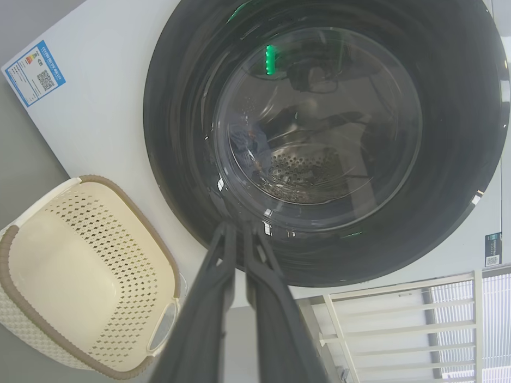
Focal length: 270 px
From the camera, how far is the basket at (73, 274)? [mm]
The depth is 465 mm.
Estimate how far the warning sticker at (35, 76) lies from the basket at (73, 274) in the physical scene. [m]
0.345 m or so.
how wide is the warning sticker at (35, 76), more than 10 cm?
No.
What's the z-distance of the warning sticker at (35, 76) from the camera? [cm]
I'd say 41.9 cm.
